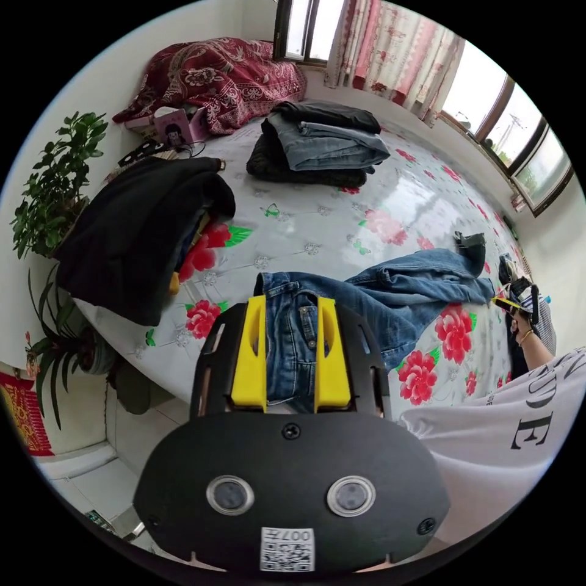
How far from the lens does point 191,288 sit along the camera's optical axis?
41.4 cm

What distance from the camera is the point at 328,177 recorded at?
560mm

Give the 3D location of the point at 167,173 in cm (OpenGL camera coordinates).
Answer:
(-25.8, 25.0, -23.0)

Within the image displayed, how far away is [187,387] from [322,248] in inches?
20.64

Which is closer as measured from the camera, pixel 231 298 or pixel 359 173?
pixel 231 298

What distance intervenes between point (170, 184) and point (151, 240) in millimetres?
116

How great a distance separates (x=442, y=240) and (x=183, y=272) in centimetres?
103.3

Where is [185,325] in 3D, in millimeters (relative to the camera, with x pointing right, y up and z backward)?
(-279, -67, -380)

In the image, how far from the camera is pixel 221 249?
1.494ft

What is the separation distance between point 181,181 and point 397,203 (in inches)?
31.44

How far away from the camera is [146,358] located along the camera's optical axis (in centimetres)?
33.6

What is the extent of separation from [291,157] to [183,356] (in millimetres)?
659

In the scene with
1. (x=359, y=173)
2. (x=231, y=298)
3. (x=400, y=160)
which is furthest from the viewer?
(x=400, y=160)

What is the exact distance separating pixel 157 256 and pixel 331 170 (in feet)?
2.092

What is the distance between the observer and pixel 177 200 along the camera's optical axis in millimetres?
253

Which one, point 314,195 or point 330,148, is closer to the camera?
point 330,148

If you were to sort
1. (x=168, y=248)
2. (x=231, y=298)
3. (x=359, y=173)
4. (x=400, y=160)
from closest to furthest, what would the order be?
(x=168, y=248) < (x=231, y=298) < (x=359, y=173) < (x=400, y=160)

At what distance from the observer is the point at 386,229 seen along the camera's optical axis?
21.77 inches

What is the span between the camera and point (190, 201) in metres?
0.281

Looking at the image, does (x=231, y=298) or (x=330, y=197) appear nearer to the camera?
(x=231, y=298)

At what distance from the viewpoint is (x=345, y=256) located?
1.616 ft

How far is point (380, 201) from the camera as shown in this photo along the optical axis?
604mm

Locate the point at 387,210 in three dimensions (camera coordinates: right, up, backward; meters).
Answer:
(0.377, 0.359, -0.591)
